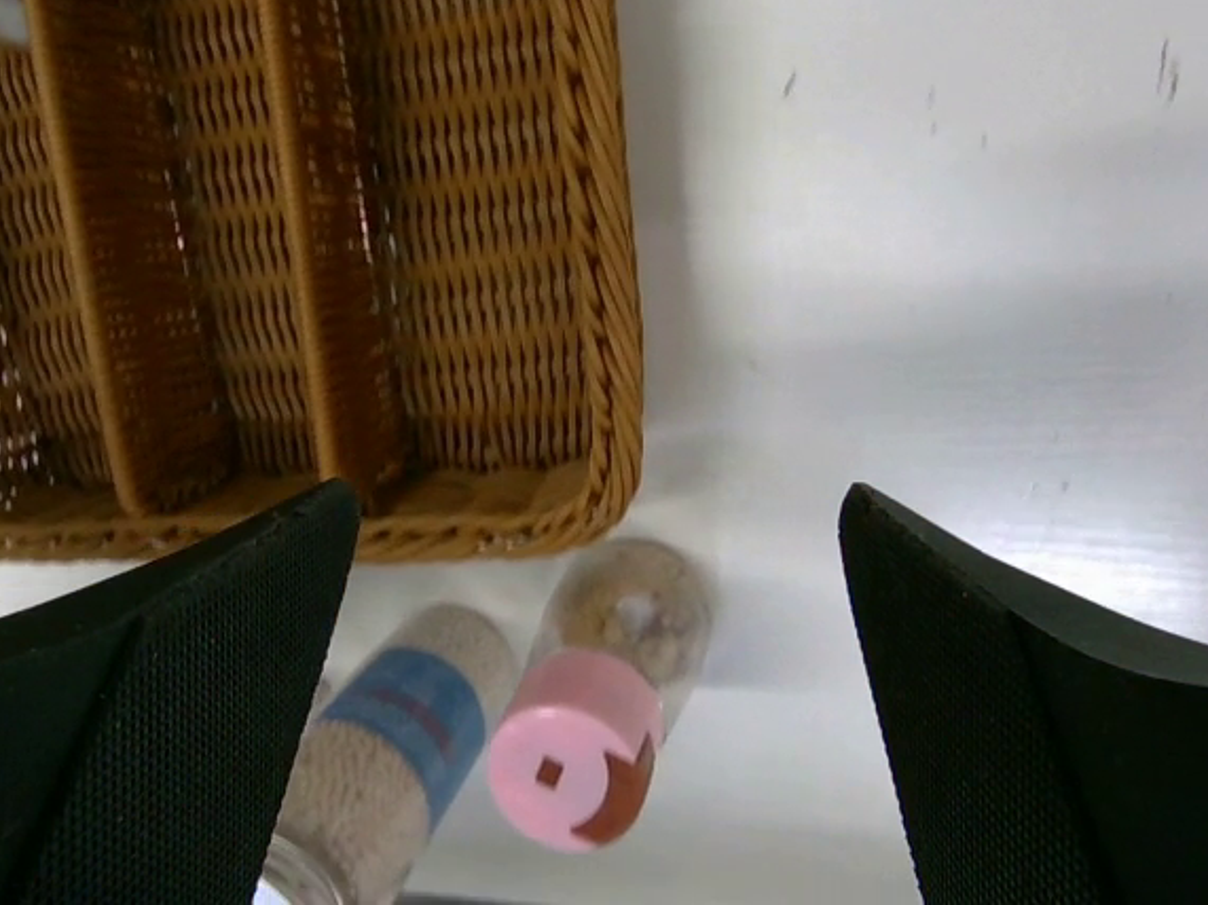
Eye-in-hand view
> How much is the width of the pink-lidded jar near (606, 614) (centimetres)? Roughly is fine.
5 cm
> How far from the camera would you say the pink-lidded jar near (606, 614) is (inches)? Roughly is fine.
13 in
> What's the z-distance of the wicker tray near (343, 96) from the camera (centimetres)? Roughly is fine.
29 cm
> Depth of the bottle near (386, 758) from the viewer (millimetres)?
261 mm
